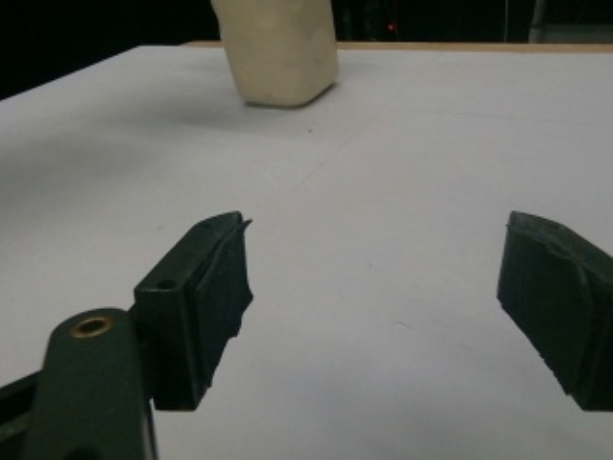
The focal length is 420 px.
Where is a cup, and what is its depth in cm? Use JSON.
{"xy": [280, 48], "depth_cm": 32.9}
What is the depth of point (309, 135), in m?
0.32
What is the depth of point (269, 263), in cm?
21.0
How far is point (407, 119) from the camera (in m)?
0.32
